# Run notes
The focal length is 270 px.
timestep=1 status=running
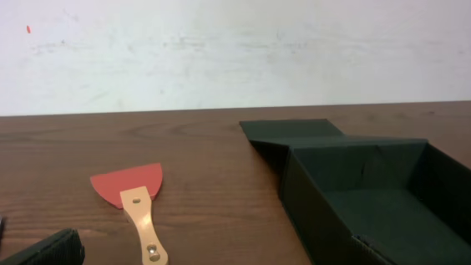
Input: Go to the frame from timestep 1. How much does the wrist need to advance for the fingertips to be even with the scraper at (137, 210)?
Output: The scraper at (137, 210) is 18.7cm ahead.
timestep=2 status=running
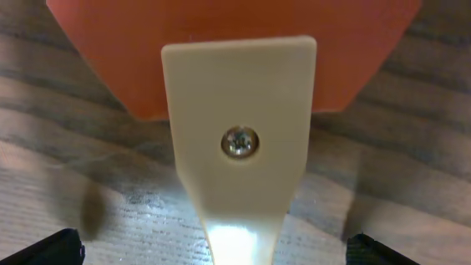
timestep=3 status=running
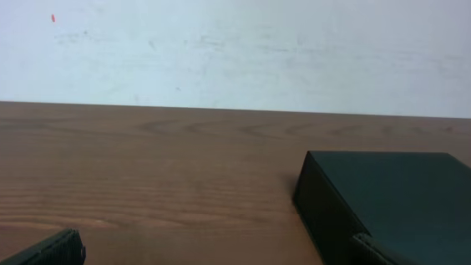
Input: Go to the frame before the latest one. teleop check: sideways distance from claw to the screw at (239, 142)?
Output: 0.7cm right, roughly.
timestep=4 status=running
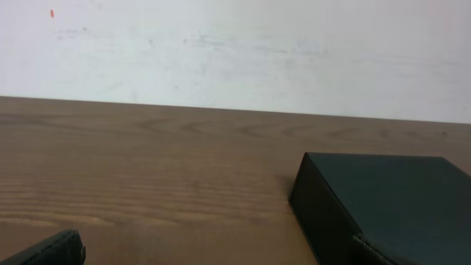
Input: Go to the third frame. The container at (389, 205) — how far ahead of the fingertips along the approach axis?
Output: Roughly 13.6cm ahead of the tips.
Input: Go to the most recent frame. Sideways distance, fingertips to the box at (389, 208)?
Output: Roughly 16.6cm right.
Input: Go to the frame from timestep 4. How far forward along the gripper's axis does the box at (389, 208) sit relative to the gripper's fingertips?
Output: Approximately 13.7cm.
